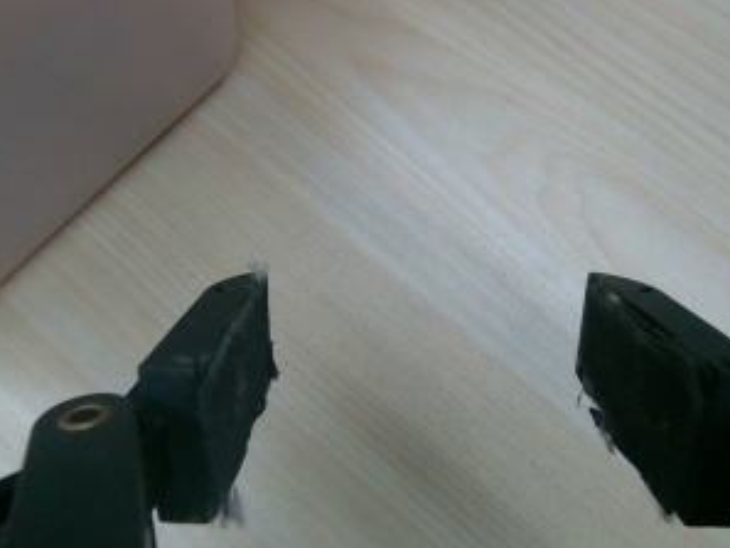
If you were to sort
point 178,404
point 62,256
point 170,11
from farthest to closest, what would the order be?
1. point 62,256
2. point 170,11
3. point 178,404

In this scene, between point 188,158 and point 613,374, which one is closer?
point 613,374

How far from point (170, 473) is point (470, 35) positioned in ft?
0.593

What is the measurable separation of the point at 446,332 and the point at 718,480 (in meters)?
0.097

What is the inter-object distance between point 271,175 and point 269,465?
0.293 feet

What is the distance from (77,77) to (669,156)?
0.611ft

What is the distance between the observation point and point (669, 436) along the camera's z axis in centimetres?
7.2

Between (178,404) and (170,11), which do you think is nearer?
(178,404)

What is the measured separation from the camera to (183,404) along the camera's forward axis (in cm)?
6.8

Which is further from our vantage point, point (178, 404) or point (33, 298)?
point (33, 298)

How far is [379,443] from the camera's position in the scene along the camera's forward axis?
15.3 centimetres

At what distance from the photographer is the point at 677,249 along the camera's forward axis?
0.574 ft

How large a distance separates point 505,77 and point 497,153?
0.103 feet

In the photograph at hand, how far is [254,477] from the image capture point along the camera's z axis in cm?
14.9

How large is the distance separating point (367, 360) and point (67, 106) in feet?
0.343

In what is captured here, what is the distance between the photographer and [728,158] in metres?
0.186

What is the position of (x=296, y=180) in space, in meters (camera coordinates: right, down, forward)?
(-0.022, -0.030, 0.175)

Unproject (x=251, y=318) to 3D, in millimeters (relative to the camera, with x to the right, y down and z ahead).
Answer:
(-18, 7, 86)

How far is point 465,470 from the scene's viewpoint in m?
0.152

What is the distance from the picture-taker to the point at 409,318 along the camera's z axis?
16.4 centimetres

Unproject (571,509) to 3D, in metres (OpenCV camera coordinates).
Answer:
(0.059, 0.067, 0.150)

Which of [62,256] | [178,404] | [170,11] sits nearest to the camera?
[178,404]

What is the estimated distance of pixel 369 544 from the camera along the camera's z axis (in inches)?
5.71
